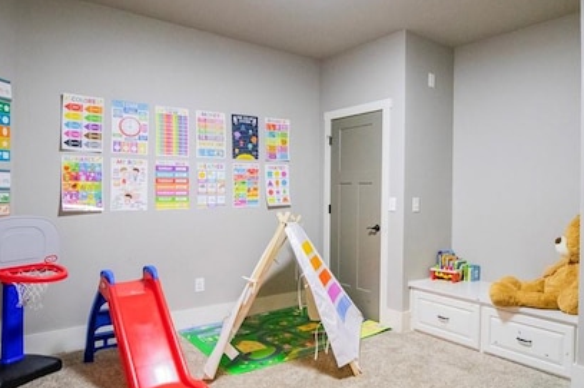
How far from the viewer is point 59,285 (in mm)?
3371

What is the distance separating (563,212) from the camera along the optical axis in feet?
10.1

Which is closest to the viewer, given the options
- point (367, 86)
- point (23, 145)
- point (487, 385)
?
point (487, 385)

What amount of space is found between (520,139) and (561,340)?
5.49 feet

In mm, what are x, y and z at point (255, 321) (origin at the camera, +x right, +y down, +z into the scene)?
(-313, 1172, 3971)

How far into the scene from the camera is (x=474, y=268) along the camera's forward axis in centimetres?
362

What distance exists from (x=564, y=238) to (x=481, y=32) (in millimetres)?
1905

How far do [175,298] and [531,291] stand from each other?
2.88 metres

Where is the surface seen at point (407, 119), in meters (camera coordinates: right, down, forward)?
(1.01, -0.64, 3.57)

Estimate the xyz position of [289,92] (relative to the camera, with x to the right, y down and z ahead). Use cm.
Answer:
(0, -104, 442)

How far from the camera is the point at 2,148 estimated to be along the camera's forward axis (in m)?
3.12

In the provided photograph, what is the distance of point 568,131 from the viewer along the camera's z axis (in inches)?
121

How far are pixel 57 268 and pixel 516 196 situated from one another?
3436 mm

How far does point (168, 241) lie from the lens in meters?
3.78

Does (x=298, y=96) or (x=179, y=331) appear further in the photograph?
(x=298, y=96)

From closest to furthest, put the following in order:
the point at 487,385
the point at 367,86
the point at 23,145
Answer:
the point at 487,385
the point at 23,145
the point at 367,86

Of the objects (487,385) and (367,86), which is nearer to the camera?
(487,385)

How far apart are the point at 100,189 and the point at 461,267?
3.05 m

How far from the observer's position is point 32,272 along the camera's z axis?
2.80 meters

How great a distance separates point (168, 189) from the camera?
3.76 meters

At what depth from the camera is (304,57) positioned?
451 cm

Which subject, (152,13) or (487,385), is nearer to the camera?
(487,385)

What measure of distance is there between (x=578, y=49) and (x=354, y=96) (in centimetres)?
195
